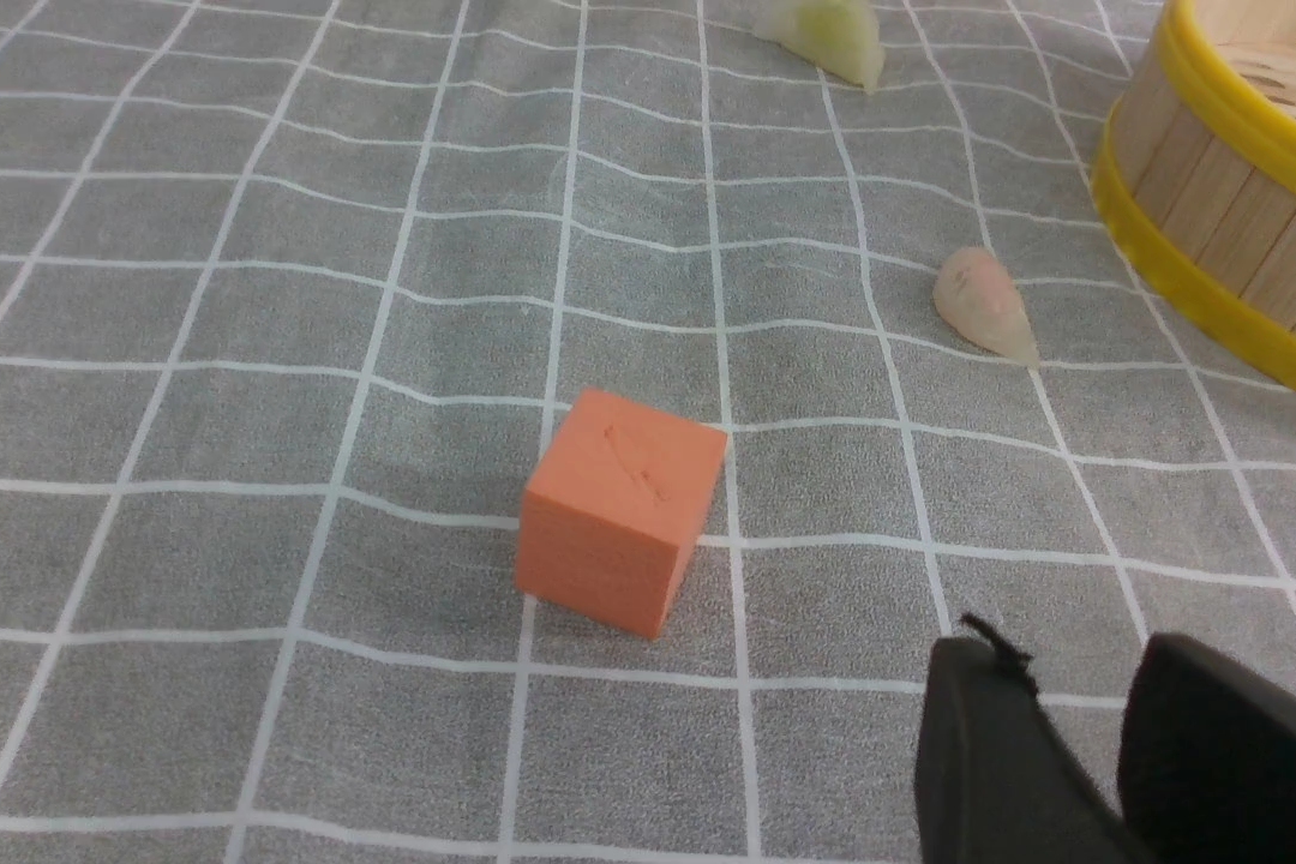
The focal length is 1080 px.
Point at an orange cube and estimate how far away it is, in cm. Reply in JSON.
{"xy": [618, 509], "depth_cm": 21.0}
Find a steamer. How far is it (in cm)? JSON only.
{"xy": [1255, 227], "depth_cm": 32.6}
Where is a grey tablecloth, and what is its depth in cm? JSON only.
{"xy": [174, 359], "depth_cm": 27.3}
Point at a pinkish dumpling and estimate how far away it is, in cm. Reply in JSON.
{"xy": [985, 306], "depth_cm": 33.4}
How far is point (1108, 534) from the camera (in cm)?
27.6
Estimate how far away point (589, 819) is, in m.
0.204
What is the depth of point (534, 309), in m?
0.306
